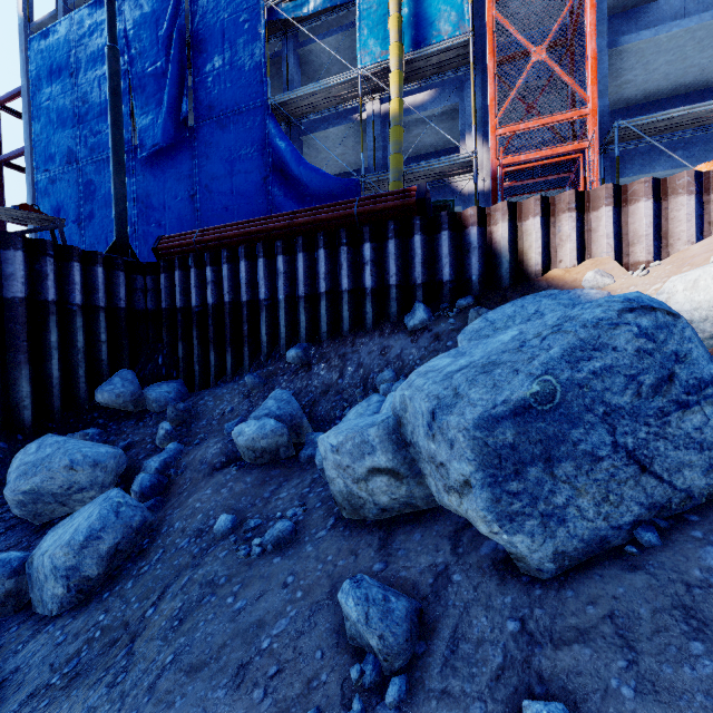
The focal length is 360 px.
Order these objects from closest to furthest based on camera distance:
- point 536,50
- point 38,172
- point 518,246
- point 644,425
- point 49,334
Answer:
point 644,425, point 518,246, point 49,334, point 536,50, point 38,172

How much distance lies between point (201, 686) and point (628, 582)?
2120 mm

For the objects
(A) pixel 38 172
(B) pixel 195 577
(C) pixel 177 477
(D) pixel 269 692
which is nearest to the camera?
(D) pixel 269 692

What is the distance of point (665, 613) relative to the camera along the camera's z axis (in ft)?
4.08

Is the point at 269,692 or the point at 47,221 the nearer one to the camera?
the point at 269,692

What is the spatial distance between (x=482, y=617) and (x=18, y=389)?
8738mm

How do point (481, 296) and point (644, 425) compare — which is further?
point (481, 296)

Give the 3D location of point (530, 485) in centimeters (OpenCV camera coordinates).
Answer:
(77, 57, 157)

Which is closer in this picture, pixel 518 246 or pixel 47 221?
pixel 518 246

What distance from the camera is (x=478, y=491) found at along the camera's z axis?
5.19ft

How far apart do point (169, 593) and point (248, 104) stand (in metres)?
17.8

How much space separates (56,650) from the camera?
2963 mm

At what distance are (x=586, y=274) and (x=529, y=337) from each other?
4153 mm

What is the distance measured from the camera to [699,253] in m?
4.10

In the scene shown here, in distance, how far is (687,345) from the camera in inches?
62.6

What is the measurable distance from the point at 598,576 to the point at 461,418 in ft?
2.69

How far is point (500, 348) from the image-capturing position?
1.95 m

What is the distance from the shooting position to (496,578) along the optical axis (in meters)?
1.68

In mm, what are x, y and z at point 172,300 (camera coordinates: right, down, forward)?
(-4691, -1431, 9070)

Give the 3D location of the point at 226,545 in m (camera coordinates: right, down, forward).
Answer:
(-1.14, 1.66, 3.14)

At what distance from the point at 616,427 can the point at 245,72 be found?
1924cm

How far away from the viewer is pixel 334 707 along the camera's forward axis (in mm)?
1486

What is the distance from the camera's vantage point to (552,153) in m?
10.2
